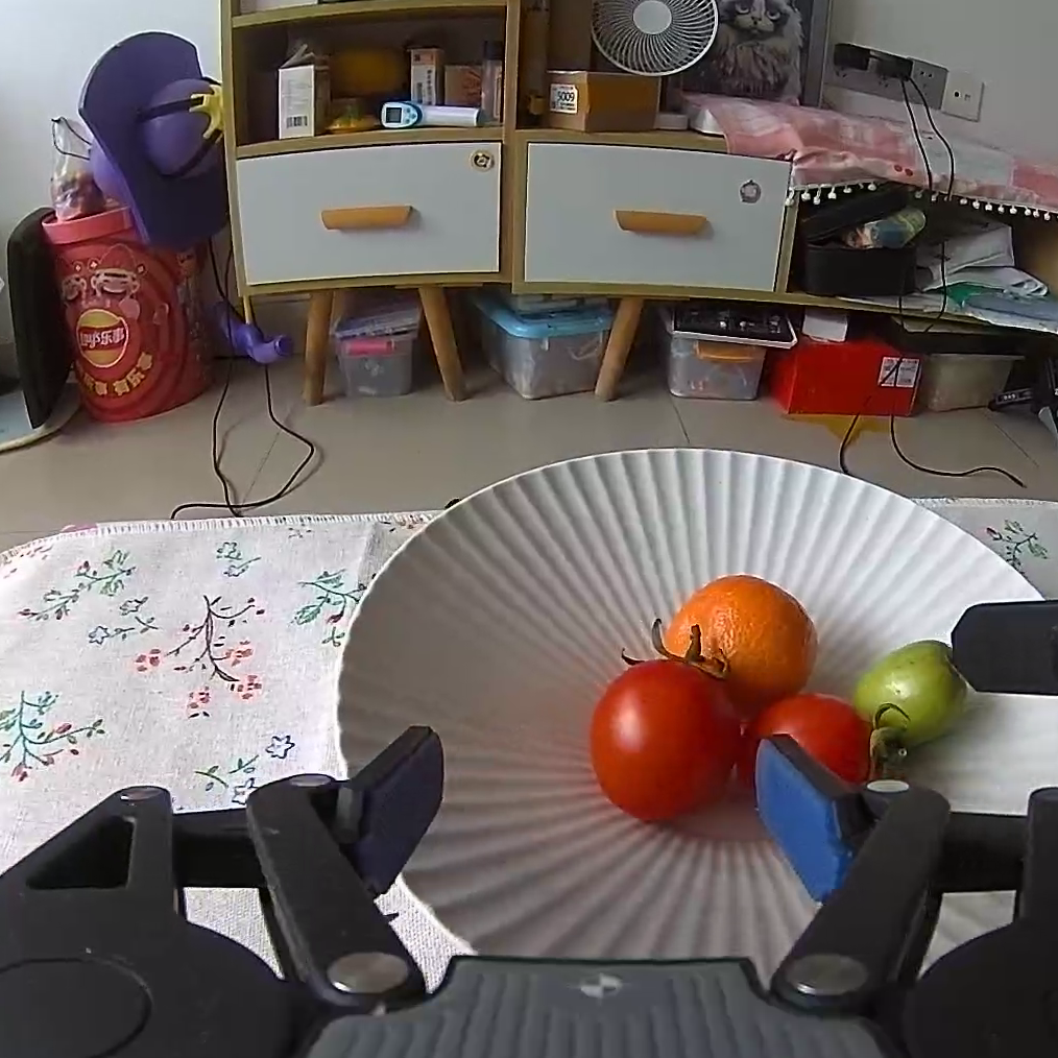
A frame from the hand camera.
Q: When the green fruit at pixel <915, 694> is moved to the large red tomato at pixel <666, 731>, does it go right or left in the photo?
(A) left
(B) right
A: A
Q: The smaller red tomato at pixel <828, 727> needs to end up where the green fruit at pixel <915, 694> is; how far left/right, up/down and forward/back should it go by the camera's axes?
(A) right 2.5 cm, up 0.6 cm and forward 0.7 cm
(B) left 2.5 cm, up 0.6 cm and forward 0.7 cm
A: A
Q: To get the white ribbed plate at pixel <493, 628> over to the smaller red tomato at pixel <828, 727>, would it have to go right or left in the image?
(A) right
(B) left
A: A
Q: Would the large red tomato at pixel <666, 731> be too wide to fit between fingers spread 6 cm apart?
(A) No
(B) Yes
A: A
